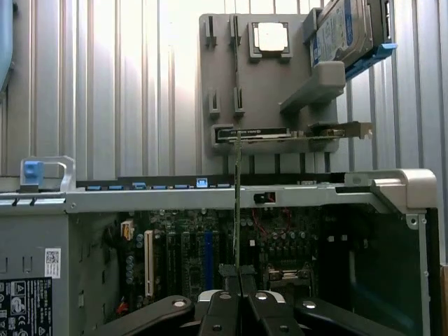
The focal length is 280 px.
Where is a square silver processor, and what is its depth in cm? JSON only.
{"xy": [269, 34], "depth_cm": 40.8}
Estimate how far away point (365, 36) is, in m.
0.29
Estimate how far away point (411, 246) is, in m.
0.27
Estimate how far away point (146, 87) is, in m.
0.41
